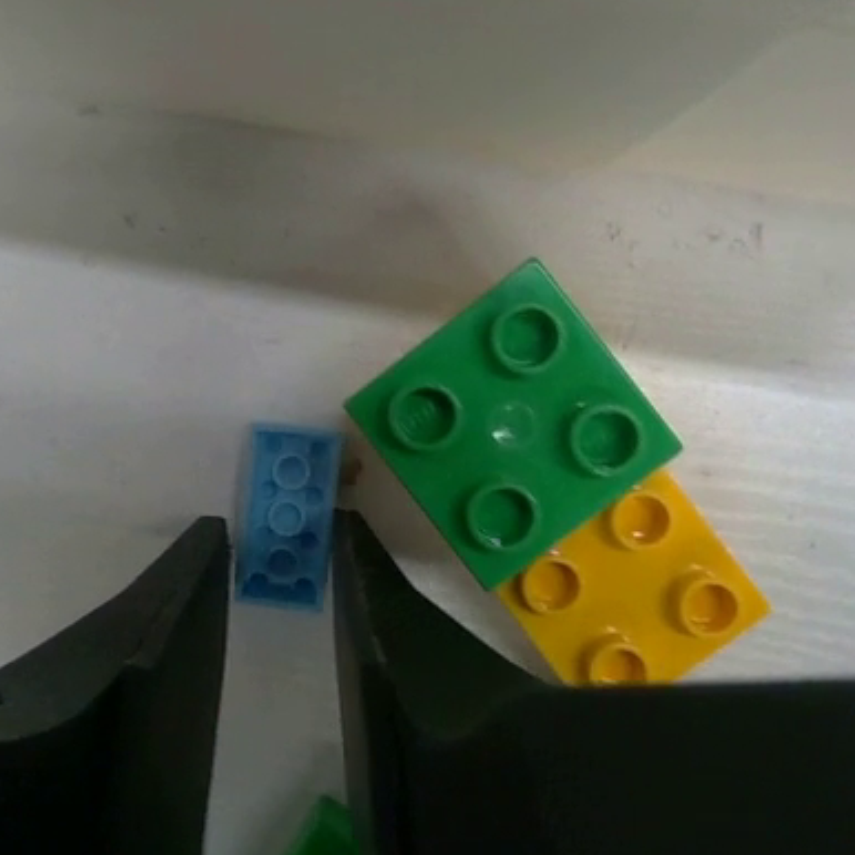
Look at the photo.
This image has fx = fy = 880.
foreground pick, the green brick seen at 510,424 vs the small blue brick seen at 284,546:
the green brick
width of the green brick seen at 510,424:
3.1 cm
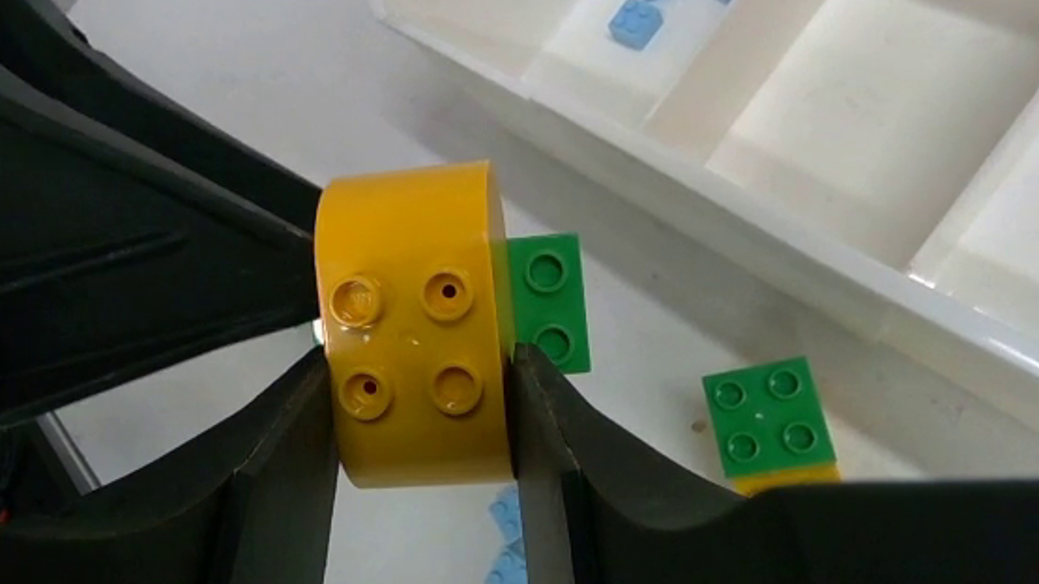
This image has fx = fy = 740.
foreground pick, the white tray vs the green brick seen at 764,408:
the green brick
